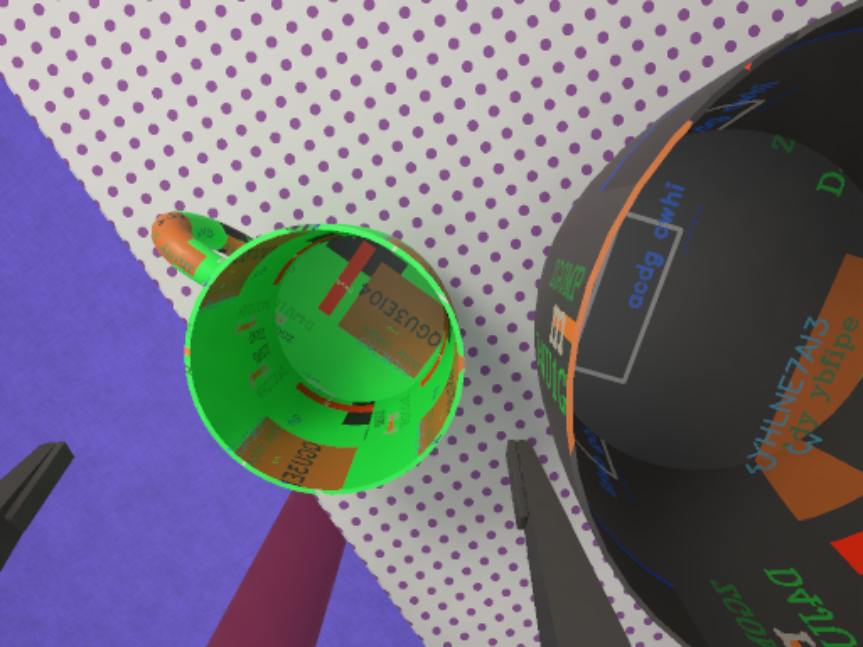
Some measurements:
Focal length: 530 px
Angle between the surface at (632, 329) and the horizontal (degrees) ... 0°
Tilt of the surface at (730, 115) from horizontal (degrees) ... 78°
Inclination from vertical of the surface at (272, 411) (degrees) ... 2°
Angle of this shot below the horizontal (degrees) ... 79°
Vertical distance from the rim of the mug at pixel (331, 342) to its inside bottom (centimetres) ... 6.4 cm
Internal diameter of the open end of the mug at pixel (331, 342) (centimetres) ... 7.2 cm
